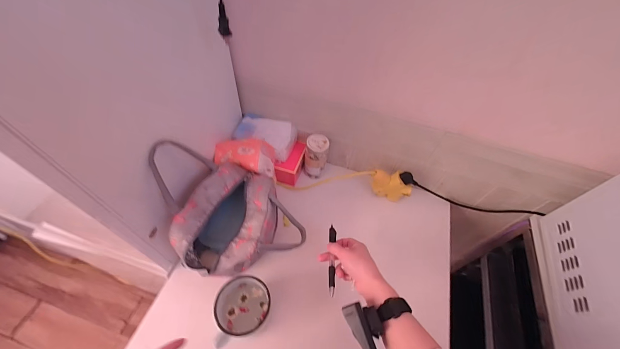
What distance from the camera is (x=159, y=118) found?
1.758ft

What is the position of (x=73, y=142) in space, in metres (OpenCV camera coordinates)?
(-0.351, -0.048, 0.395)

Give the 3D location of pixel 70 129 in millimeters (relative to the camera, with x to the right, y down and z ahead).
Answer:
(-351, -66, 390)

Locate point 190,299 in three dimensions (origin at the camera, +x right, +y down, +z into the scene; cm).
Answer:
(-24.4, 25.4, 53.9)

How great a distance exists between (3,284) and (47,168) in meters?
1.431

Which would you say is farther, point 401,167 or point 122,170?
point 401,167

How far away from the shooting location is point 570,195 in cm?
58.0

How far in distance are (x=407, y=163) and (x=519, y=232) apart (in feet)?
1.189

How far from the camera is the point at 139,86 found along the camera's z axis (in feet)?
1.640

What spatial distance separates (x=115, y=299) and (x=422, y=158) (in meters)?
1.438

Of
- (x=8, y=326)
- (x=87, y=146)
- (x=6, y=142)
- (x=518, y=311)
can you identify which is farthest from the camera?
(x=8, y=326)

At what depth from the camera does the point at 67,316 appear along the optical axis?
115.6 cm

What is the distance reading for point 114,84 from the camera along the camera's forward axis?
0.458 metres

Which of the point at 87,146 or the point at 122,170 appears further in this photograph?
the point at 122,170

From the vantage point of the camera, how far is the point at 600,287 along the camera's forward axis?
45.5 centimetres

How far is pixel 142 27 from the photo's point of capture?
0.493 meters

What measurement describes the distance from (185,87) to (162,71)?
5.1cm

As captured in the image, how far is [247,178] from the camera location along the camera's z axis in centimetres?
55.0

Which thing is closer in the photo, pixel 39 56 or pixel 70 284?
pixel 39 56

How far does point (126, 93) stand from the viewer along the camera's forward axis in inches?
18.83

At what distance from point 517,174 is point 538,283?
248 millimetres

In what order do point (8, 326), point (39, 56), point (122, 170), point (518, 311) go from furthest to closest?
point (8, 326)
point (518, 311)
point (122, 170)
point (39, 56)

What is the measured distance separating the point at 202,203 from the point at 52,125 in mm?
237
